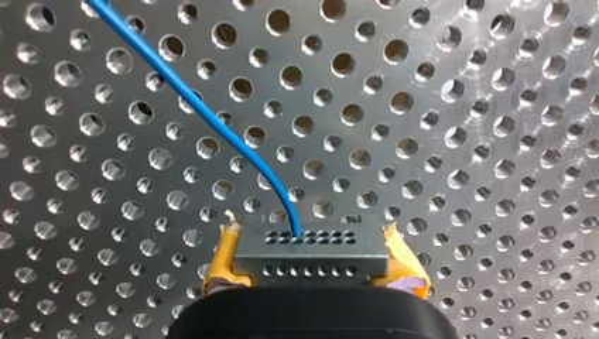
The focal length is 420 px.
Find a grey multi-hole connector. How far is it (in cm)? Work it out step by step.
Position in the image: (338, 256)
Endpoints: (235, 254), (387, 254)
Apparent size = 387 - 235 = 152 px
True size: about 3.9 cm
Distance from the camera = focal length * true size / apparent size = 420 * 3.9 / 152 = 10.8 cm
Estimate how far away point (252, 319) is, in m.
0.07
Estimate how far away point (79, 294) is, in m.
0.20
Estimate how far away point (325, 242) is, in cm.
11.3
